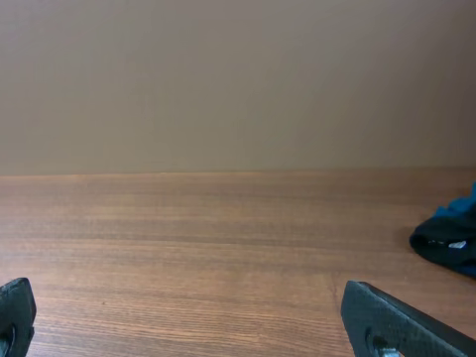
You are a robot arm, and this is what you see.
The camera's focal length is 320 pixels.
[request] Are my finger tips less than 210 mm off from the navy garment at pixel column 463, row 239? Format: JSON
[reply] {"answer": false}
